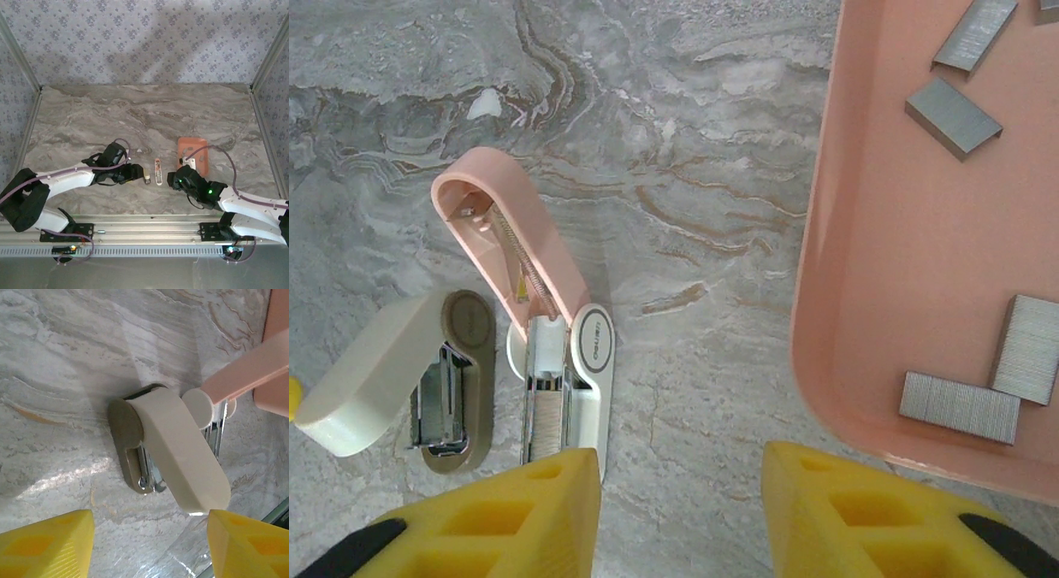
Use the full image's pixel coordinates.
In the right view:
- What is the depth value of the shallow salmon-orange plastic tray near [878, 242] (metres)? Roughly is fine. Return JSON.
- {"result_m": 0.14}
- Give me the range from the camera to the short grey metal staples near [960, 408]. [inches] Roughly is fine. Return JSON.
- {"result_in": 5}
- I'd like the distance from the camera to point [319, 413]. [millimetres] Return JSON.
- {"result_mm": 142}
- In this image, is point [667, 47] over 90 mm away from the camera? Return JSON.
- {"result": true}
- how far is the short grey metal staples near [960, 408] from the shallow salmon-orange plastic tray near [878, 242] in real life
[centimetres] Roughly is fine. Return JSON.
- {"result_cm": 5}
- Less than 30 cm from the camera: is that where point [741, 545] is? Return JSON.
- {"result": true}
